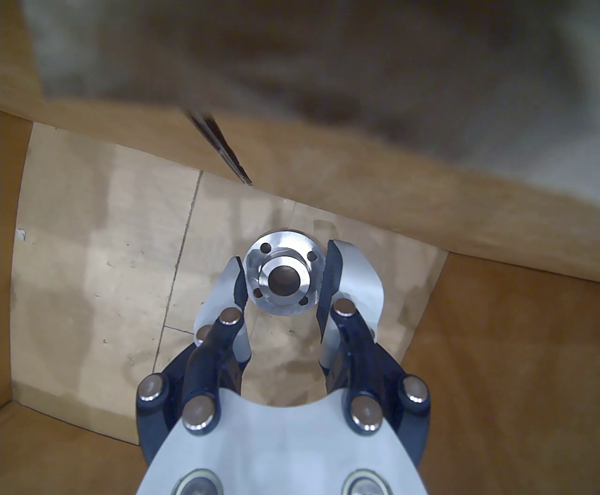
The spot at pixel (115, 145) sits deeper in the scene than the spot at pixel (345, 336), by 5.8 centimeters.
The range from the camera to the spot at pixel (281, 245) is 13.8 centimeters.
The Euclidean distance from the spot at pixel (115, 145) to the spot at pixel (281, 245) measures 12.2 centimeters.
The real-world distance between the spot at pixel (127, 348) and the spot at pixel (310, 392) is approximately 13.9 centimeters.
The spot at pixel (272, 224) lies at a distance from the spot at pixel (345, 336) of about 9.1 centimeters.
